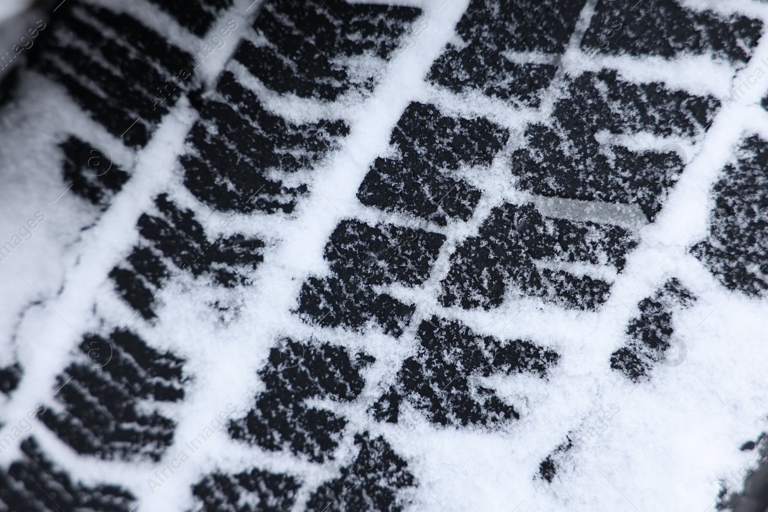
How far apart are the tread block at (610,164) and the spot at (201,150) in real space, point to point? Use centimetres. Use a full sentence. Going straight from the tread block at (610,164) to the spot at (201,150) covers 7.6 centimetres.
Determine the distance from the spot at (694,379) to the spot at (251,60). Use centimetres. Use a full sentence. The Euclidean distance from the spot at (694,379) to the spot at (251,60) measures 9.9 centimetres.
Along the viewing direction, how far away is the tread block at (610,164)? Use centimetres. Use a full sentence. The distance from the camera to the tread block at (610,164) is 9.3 centimetres.
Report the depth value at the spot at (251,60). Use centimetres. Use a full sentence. As far as I can tell, the spot at (251,60) is 9.4 centimetres from the camera.
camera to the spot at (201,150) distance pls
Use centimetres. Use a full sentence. The estimated depth of the spot at (201,150) from the camera is 9.3 centimetres.
